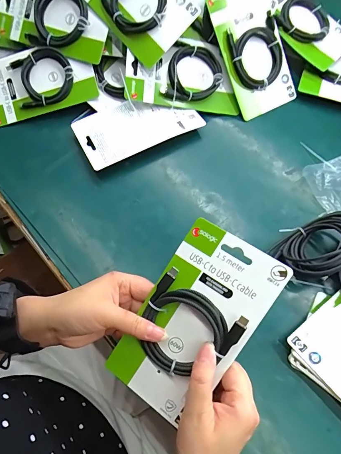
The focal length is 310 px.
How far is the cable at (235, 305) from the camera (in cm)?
29.5
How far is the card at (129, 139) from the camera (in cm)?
47.3
